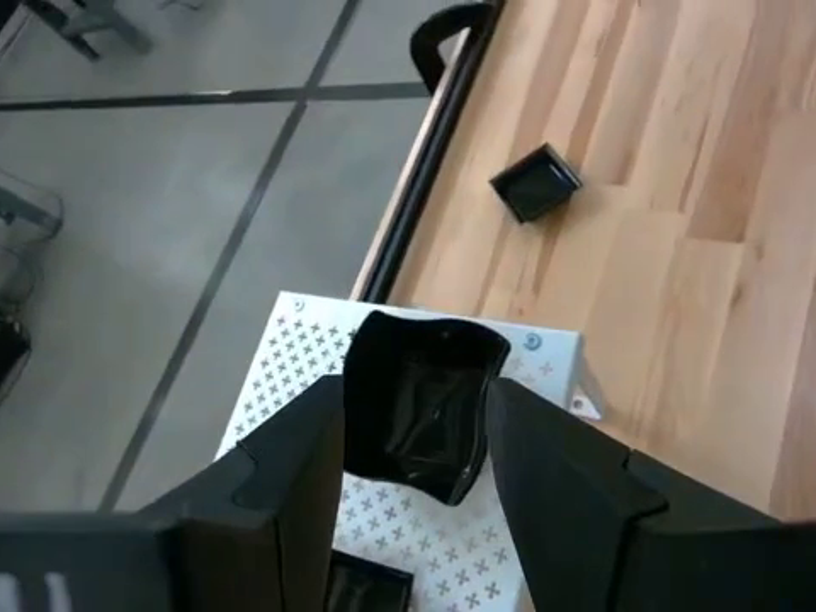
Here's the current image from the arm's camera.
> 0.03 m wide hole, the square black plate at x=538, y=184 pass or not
no
